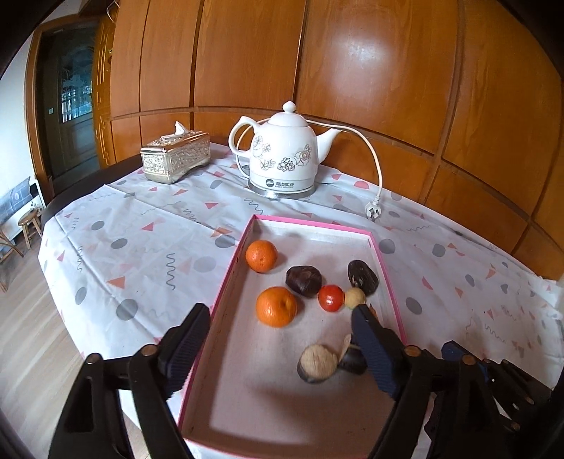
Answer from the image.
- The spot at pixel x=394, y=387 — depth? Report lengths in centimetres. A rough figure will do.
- 6cm
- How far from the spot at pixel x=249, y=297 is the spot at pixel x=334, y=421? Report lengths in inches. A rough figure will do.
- 6in
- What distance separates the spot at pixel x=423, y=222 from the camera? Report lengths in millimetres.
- 432mm
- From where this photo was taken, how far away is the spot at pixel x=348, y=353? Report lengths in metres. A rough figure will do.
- 0.16m
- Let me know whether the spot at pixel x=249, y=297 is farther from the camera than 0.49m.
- no
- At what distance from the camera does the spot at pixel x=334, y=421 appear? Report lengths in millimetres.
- 137mm
